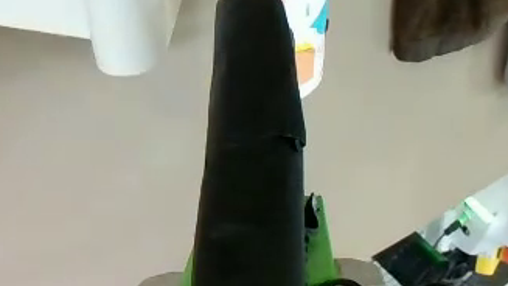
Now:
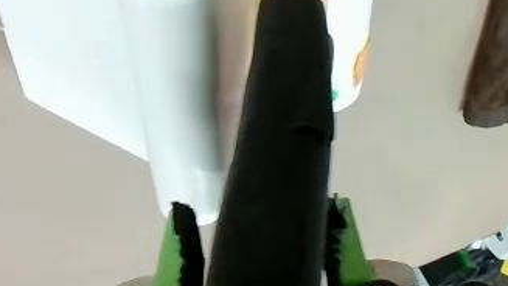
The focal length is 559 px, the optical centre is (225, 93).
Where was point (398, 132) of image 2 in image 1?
[337, 73]
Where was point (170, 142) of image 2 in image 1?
out of view
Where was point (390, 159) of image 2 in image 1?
[335, 105]
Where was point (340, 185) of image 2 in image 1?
hidden
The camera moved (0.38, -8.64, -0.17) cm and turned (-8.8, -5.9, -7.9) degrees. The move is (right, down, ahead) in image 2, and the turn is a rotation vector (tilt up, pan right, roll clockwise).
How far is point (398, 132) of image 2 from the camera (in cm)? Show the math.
Same point in image 1: (337, 73)
Lens distortion: too large to triangulate
Estimated depth ≈ 37.7 cm
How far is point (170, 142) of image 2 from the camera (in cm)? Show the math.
Same point in image 1: out of view, so can't triangulate
Estimated depth ≈ 17.0 cm
